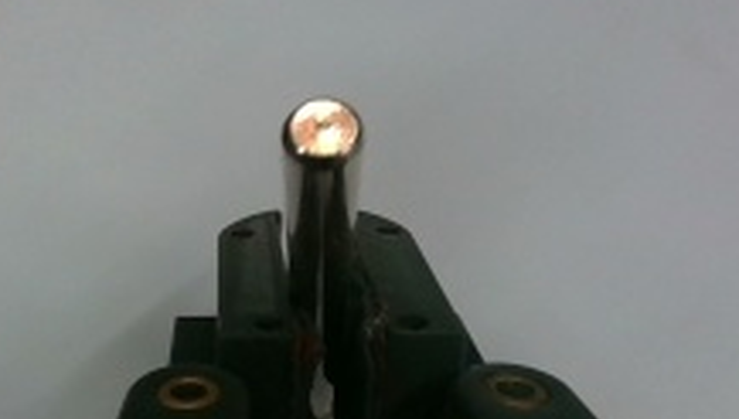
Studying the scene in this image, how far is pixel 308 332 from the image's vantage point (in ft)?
0.30

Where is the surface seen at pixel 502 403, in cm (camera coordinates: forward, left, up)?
(7.2, -1.2, -1.8)

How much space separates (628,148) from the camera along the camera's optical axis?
0.15 meters

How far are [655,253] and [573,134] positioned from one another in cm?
2.8

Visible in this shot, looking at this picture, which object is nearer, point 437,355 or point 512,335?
point 437,355

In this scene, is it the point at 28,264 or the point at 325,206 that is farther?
the point at 28,264

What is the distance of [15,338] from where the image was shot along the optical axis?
0.13m

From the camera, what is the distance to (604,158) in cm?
15.3

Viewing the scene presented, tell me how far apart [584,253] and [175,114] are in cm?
8.6

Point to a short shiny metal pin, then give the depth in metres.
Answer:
(321, 151), 0.075 metres

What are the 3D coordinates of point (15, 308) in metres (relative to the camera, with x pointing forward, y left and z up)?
(0.132, 0.068, -0.019)

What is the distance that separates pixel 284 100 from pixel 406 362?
3.65 inches

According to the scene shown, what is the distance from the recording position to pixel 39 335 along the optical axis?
13.0 cm

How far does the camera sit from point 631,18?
172mm

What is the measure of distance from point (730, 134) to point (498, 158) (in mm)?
44

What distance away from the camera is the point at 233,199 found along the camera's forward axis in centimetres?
14.6

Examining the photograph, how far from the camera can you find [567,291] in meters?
0.14

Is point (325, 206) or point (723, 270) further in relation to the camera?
point (723, 270)
